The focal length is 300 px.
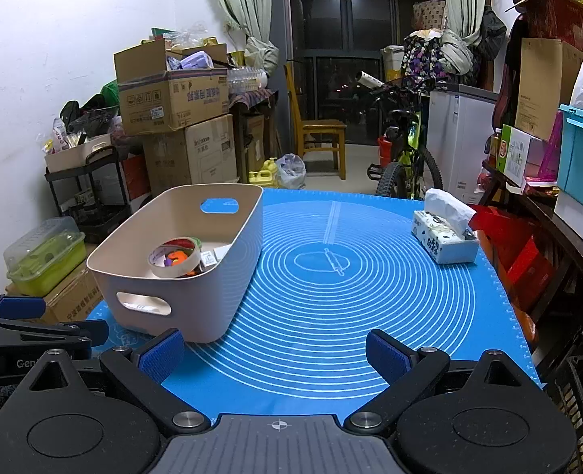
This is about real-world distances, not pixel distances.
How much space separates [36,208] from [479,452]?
1.511 m

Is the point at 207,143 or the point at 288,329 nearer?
the point at 288,329

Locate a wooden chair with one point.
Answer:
(317,133)

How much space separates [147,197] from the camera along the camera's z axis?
1300 millimetres

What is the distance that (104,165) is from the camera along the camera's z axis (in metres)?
1.021

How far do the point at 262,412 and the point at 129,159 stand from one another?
1.231 metres

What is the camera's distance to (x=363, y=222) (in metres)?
0.670

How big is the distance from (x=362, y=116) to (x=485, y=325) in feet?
10.877

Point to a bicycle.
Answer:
(406, 157)

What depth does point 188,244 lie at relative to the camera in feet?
1.590

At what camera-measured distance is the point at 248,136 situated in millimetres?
1668

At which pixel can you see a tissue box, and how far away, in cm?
[444, 232], 51.2 cm

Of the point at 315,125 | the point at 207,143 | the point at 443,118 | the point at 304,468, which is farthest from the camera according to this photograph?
the point at 315,125

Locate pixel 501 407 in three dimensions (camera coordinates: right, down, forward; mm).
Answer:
(50, 38, 49)

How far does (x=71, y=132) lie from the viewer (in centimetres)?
101.8

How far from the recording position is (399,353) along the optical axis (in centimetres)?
9.8

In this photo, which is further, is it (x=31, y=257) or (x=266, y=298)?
(x=31, y=257)

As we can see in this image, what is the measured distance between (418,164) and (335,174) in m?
1.277

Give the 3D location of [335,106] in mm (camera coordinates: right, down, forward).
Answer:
(509, -1517, 3232)

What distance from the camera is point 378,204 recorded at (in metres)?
0.762
